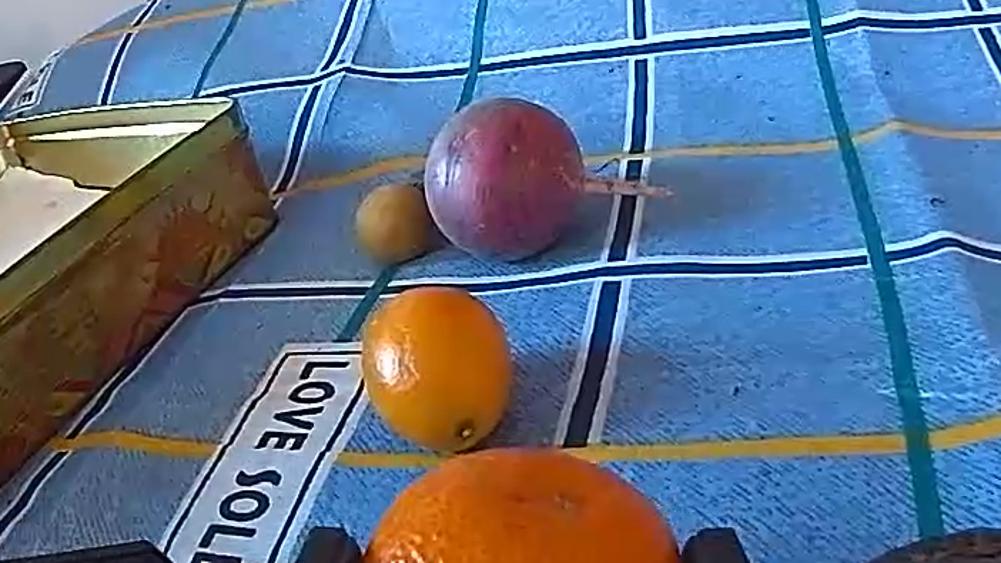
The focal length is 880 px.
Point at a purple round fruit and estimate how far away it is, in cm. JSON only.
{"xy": [505, 176], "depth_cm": 25.4}
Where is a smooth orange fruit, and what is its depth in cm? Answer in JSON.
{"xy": [437, 368], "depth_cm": 19.6}
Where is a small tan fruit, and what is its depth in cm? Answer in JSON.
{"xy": [397, 221], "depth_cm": 28.2}
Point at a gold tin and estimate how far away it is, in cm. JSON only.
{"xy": [106, 312], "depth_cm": 26.3}
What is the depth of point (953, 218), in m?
0.242
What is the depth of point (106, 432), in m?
0.238
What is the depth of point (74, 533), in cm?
20.2
